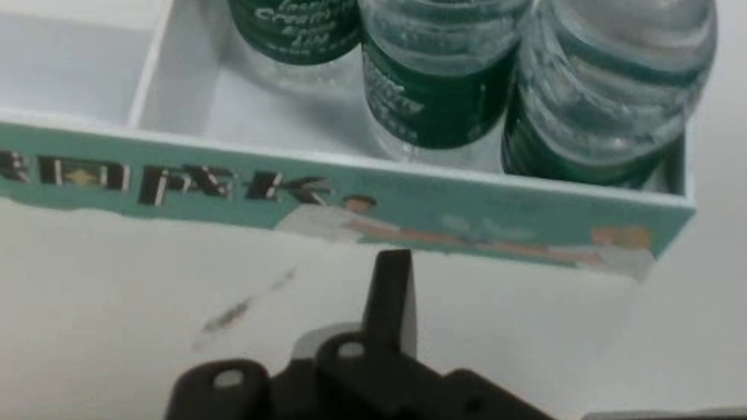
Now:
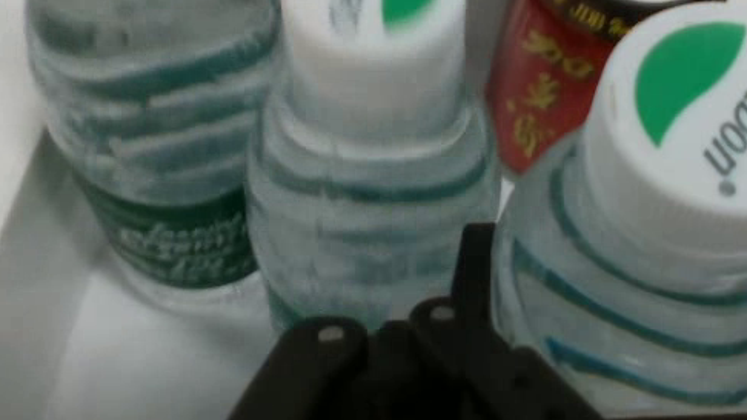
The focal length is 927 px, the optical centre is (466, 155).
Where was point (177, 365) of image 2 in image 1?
[292, 131]
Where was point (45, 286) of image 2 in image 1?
[194, 68]
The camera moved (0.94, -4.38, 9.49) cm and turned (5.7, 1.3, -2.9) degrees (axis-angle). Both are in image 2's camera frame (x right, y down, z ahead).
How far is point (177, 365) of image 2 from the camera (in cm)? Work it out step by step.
In image 1: (292, 131)
Lens distortion: small
Corrected for the turn = (292, 131) rotated by (-5.7, -1.3, 2.9) degrees = (269, 214)
Parallax in y = 214 - 365 = -151 px
Pixels from centre = 214 - 155 = 59 px
Depth = (focal length * move down - pixels from centre * move ahead) / parallax = (927 * (-4.38) - 59 * 9.49) / (-151) = (-4060.26 - 559.91) / (-151) = -4620.17 / (-151) = 30.6 cm
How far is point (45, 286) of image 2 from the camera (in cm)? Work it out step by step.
In image 1: (194, 68)
Lens distortion: small
Corrected for the turn = (194, 68) rotated by (-5.7, -1.3, 2.9) degrees = (175, 146)
Parallax in y = 146 - 286 = -140 px
Pixels from centre = 146 - 155 = -9 px
Depth = (focal length * move down - pixels from centre * move ahead) / parallax = (927 * (-4.38) - (-9) * 9.49) / (-140) = (-4060.26 - (-85.41)) / (-140) = -3974.85 / (-140) = 28.4 cm
